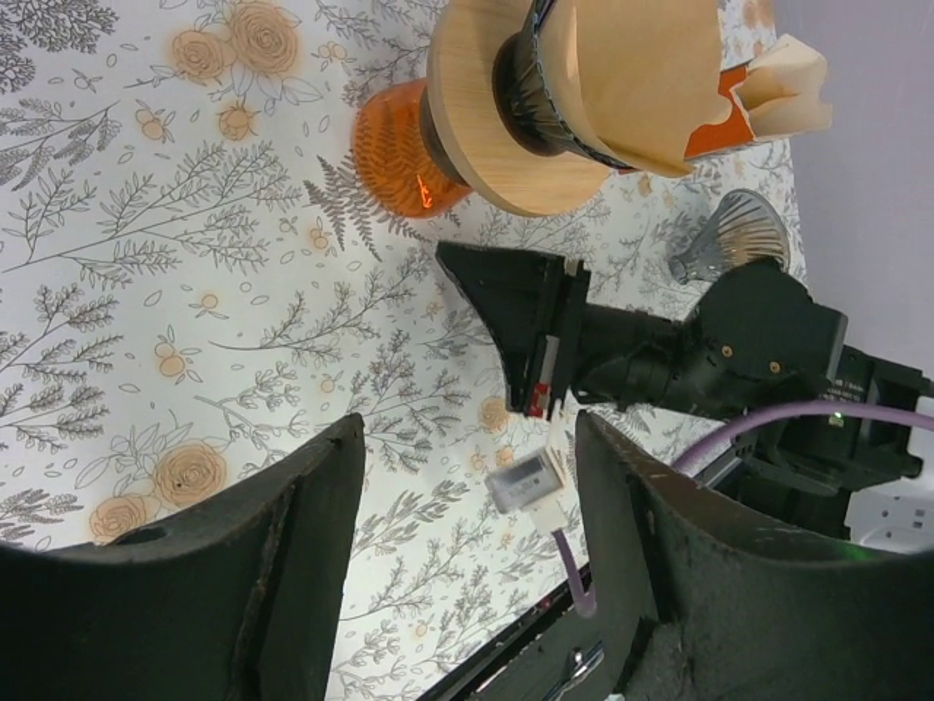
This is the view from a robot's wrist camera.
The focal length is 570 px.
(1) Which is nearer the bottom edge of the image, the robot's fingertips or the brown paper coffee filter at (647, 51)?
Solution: the robot's fingertips
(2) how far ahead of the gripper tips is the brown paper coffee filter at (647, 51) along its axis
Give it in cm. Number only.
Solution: 18.6
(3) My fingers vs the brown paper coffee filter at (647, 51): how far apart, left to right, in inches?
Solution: right by 3.1
